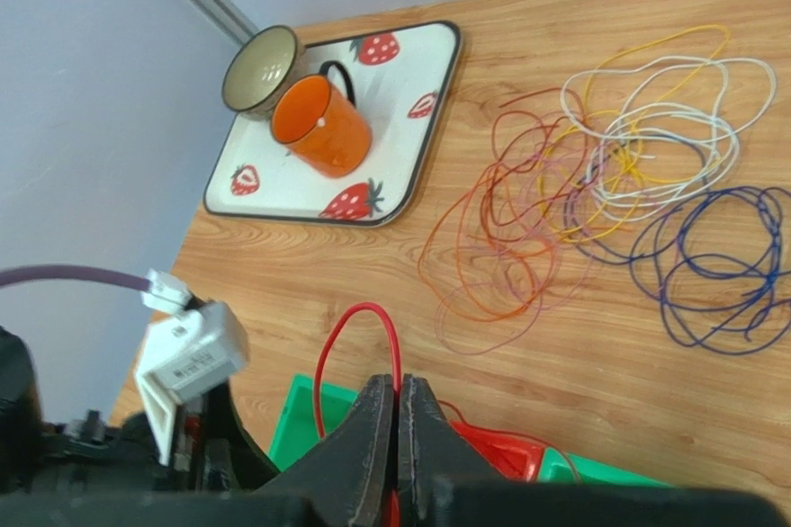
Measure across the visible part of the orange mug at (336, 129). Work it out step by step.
Actual span ~ 11.4 cm
Edge pixels: (292, 85), (364, 158)
Apparent span = sqrt((364 - 292)**2 + (158 - 85)**2) = 103 px
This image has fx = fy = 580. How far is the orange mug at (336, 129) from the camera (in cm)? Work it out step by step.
Distance = focal length * actual span / apparent span = 580 * 11.4 / 103 = 64.2 cm
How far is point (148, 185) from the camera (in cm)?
83.6
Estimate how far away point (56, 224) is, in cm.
74.9
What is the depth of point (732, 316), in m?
0.428
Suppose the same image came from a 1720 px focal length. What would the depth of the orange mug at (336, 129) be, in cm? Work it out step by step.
Distance = focal length * actual span / apparent span = 1720 * 11.4 / 103 = 190.4 cm
